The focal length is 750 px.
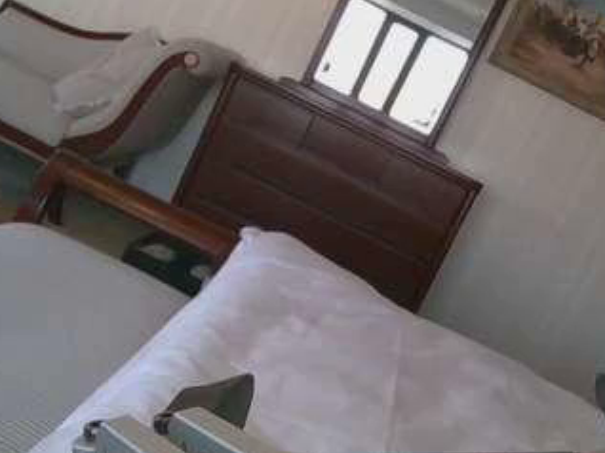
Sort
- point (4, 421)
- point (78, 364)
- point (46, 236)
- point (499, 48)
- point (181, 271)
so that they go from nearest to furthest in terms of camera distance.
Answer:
point (4, 421) → point (78, 364) → point (46, 236) → point (181, 271) → point (499, 48)

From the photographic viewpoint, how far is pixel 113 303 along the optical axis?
4.811 ft

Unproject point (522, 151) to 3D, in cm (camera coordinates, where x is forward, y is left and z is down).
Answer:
(350.8, -105.3, -36.0)

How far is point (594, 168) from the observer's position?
3473 millimetres

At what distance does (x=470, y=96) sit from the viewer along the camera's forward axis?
3502 mm

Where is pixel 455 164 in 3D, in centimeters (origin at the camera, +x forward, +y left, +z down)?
(355.8, -73.8, -29.7)

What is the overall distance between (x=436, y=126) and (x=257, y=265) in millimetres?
2210

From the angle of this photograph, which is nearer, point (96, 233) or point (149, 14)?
point (96, 233)

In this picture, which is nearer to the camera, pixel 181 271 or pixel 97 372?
pixel 97 372

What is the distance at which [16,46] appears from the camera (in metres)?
3.588

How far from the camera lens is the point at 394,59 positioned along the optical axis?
11.485 feet

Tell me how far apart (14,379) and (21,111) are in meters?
2.180

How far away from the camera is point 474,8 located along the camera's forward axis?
3410 millimetres

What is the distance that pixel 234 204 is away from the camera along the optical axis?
3.229 metres

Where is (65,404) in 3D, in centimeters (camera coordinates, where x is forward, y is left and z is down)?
(108.4, 32.5, 24.7)

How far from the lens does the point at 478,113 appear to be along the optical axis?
3509 millimetres

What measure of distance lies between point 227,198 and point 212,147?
224 mm

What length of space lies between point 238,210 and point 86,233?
2.046 ft

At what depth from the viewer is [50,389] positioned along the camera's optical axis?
1.103 metres

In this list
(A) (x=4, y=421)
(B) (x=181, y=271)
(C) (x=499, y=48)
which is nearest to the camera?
(A) (x=4, y=421)

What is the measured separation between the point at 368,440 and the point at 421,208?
89.13 inches

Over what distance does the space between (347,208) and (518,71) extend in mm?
1088
